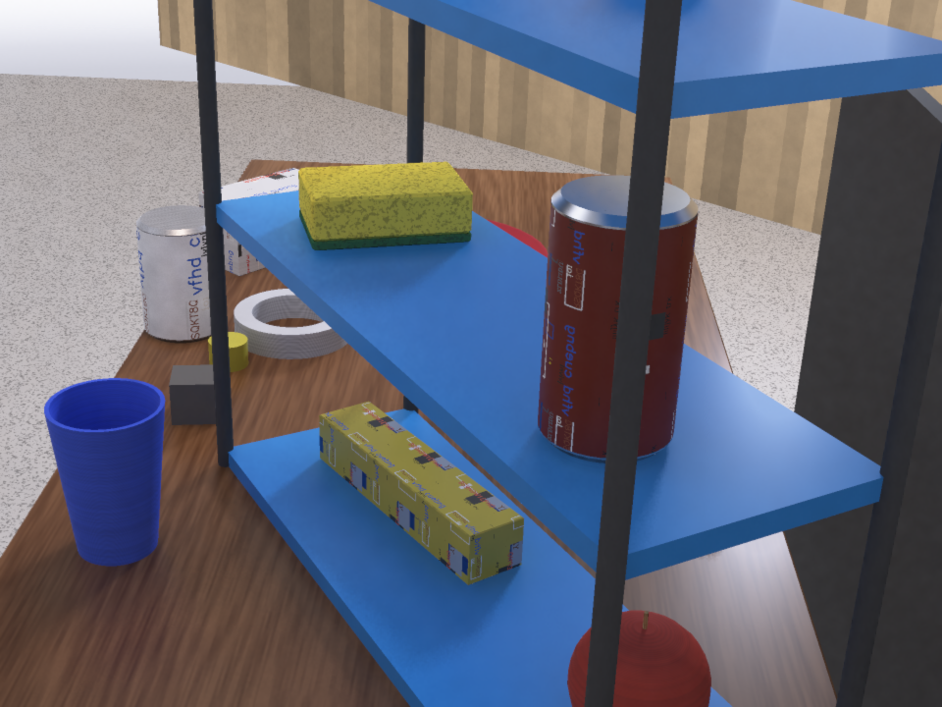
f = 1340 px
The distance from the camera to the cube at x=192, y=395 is forty-two inches.
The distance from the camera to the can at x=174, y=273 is forty-seven inches.
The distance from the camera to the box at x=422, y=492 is thirty-six inches.
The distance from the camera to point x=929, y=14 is one hundred forty-six inches.
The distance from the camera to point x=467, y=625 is thirty-three inches.
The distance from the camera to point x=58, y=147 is one hundred eighty-six inches.
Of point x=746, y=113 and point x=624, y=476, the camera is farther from point x=746, y=113.
